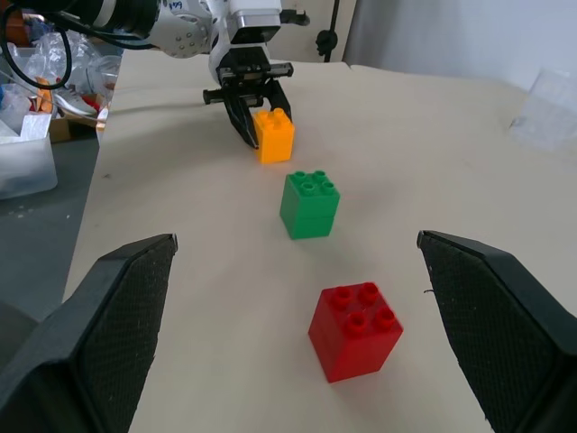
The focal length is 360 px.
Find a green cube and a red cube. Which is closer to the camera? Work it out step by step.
Green cube: pixel (308, 203), depth: about 24.8 cm
Red cube: pixel (353, 329), depth: about 15.5 cm
Comparison: 15.5 < 24.8
Answer: red cube
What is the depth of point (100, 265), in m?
0.074
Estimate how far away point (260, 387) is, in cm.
17.6
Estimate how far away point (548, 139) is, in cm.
48.9
